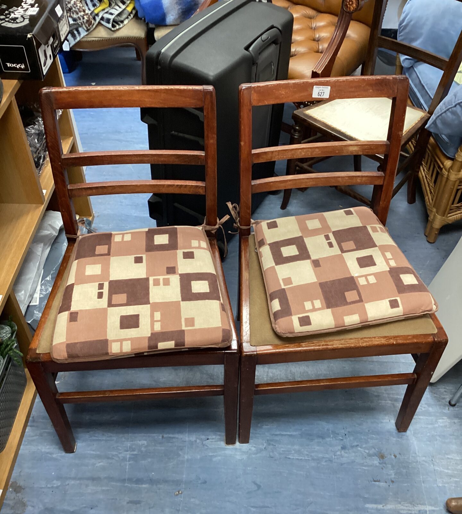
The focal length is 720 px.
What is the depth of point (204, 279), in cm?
160.0
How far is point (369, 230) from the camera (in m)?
1.70
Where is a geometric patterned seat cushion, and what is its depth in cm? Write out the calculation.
Pixel: (336, 273)
Endpoints: (259, 256), (431, 295)
Size in pixels = sqrt((431 - 259)^2 + (295 - 256)^2) = 176 px
Physical size ≈ 39.4 cm
Distance from the camera = focal length * physical size / size in pixels = 720 * 39.4 / 176 = 161.2 cm
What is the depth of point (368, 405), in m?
1.88
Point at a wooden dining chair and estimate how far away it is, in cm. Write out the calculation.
Pixel: (328, 261)
Endpoints: (313, 81), (338, 387)
Size in pixels = sqrt((338 - 313)^2 + (387 - 81)^2) = 307 px
Physical size ≈ 68.5 cm
Distance from the camera = focal length * physical size / size in pixels = 720 * 68.5 / 307 = 160.7 cm
